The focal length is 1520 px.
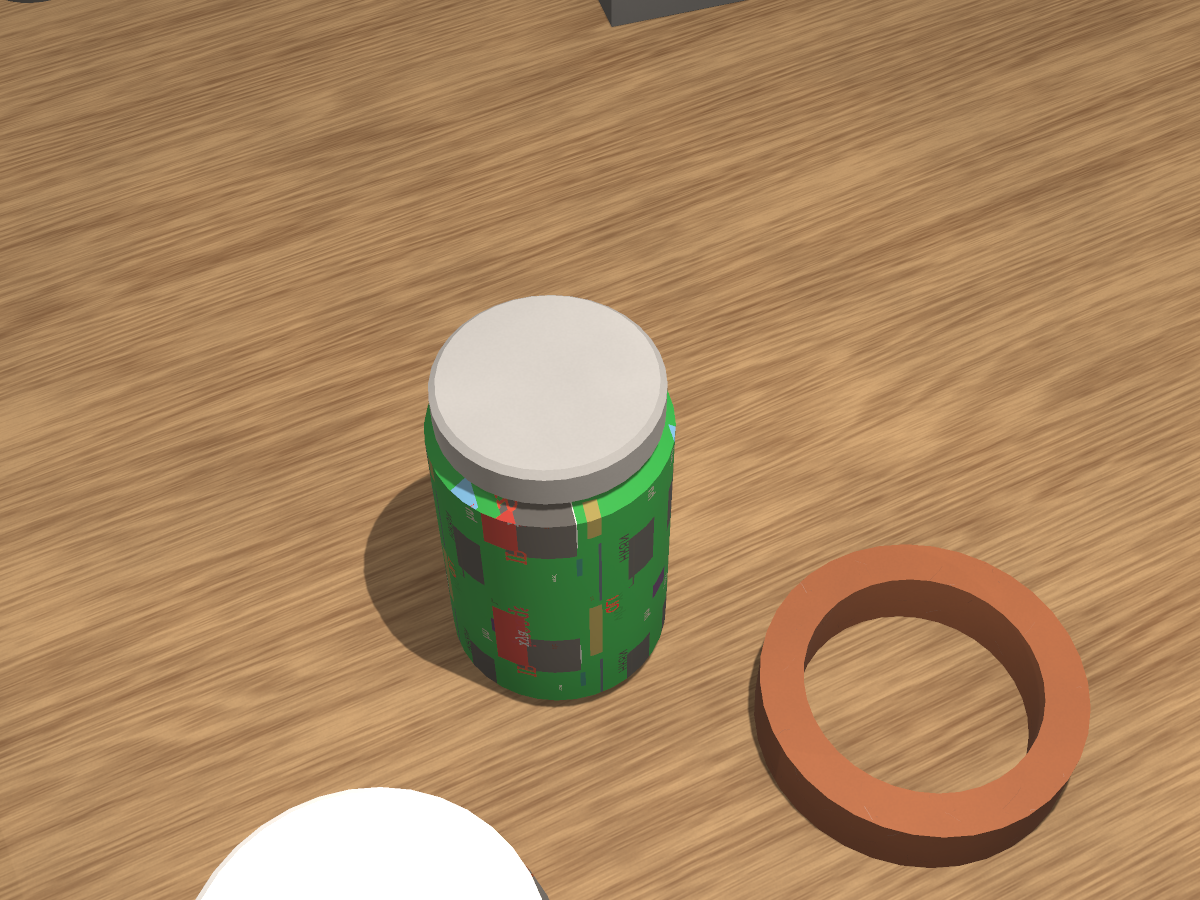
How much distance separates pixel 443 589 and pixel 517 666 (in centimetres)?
5.8

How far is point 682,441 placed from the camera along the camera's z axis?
22.44 inches

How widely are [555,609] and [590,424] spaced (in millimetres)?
68

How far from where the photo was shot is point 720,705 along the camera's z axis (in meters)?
0.504

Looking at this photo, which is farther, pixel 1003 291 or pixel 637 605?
pixel 1003 291

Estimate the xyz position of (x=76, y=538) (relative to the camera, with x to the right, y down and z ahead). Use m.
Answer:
(-0.188, 0.032, 0.546)

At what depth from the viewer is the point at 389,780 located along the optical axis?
48.9 cm

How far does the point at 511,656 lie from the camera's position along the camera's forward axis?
48.1cm

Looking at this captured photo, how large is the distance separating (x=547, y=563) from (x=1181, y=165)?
38.3cm

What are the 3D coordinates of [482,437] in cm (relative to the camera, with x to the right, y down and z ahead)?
(-3.2, -0.3, 41.1)

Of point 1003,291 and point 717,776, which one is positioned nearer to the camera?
point 717,776

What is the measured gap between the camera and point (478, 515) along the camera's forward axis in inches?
16.64

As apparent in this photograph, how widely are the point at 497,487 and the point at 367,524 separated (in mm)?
148

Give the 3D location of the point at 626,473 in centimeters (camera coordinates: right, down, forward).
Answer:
(0.7, 0.6, 41.6)

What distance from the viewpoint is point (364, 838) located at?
1.113 ft

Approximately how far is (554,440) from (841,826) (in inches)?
6.17

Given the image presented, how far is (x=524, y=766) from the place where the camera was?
19.34 inches

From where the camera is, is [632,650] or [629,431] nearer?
[629,431]

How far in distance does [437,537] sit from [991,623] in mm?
194

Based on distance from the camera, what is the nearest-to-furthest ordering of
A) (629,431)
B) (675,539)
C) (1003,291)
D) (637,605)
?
(629,431)
(637,605)
(675,539)
(1003,291)

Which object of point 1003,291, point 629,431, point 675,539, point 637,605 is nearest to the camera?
point 629,431

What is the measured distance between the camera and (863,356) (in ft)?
1.950

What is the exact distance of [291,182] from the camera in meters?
0.655
